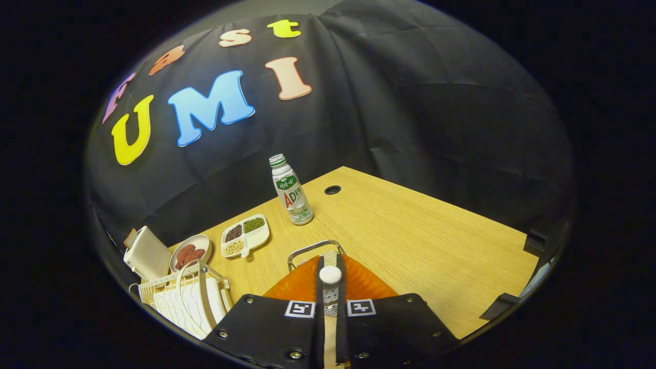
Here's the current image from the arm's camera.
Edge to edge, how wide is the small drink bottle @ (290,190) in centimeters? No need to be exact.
6 cm
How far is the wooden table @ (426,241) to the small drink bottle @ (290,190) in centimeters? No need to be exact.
30 cm
